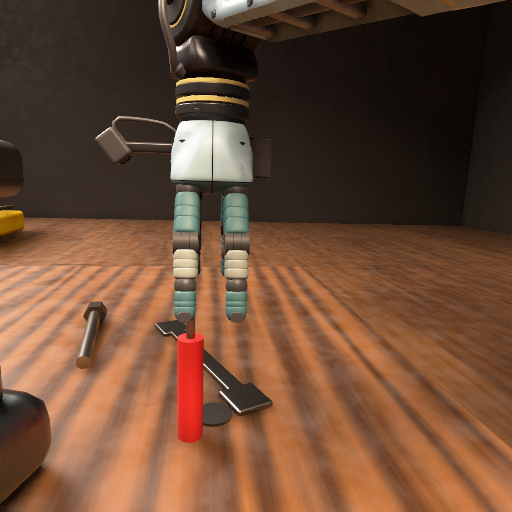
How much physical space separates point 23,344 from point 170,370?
9.19 inches

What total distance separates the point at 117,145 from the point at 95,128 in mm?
2708

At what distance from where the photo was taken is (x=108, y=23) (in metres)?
2.62

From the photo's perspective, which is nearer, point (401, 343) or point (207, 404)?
point (207, 404)

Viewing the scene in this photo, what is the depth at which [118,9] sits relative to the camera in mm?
2608

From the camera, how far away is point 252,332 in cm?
65.7

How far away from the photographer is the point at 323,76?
9.424 feet

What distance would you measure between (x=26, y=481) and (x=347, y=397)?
0.33 metres

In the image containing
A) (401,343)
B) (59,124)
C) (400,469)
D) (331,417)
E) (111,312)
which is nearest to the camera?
(400,469)

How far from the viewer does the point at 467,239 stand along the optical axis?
2.44m

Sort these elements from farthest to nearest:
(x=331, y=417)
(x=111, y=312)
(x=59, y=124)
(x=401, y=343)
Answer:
(x=59, y=124) > (x=401, y=343) > (x=111, y=312) > (x=331, y=417)

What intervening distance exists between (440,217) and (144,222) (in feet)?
7.45

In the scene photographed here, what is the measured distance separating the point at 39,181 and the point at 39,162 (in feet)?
0.41

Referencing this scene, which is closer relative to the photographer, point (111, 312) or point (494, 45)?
point (111, 312)

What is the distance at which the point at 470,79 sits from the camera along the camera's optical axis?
3.03 metres

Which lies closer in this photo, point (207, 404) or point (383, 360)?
point (207, 404)

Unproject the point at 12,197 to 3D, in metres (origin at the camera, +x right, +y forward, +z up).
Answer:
(-1.646, 2.734, 0.395)

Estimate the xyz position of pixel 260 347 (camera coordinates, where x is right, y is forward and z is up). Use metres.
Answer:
(0.007, 0.600, -0.136)

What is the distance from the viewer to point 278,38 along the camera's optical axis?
11.49 inches

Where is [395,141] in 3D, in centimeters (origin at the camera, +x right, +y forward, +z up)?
(104.8, 303.9, 86.0)

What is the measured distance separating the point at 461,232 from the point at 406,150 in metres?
0.75

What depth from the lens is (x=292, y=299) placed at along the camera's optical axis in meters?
0.84

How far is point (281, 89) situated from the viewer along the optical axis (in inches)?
112.15
